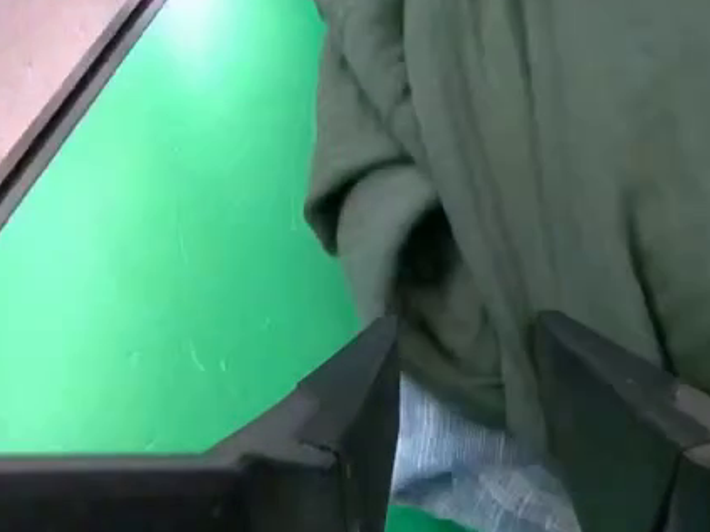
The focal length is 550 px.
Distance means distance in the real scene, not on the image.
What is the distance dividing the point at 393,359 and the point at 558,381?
2.8 cm

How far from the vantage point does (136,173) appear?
208 mm

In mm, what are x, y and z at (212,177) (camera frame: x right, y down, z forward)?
(-51, -32, 202)

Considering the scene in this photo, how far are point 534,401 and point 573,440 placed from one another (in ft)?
0.054

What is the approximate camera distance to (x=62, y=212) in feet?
0.671

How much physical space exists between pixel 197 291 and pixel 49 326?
0.157 feet

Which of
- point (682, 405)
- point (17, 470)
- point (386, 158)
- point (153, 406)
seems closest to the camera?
point (17, 470)

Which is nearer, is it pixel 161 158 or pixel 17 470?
pixel 17 470

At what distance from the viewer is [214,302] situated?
0.178 metres

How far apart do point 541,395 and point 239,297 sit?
109 millimetres

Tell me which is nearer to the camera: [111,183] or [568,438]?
[568,438]

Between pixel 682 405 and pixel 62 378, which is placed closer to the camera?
pixel 682 405

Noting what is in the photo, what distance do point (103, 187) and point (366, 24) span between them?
0.120m

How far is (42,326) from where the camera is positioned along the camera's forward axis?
0.602 feet

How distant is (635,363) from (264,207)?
14.1 cm

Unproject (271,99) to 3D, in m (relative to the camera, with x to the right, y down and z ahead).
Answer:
(-0.032, -0.065, 0.217)

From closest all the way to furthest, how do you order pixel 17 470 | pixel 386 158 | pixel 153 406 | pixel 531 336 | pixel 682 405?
pixel 17 470
pixel 682 405
pixel 531 336
pixel 386 158
pixel 153 406

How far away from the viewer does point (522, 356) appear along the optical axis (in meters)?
0.101

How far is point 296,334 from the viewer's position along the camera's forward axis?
169mm

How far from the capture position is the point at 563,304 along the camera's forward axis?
0.341ft

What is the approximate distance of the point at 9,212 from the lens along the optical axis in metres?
0.207

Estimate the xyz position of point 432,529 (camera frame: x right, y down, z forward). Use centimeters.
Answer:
(2.0, 6.7, 13.7)

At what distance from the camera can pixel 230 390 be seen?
164 mm
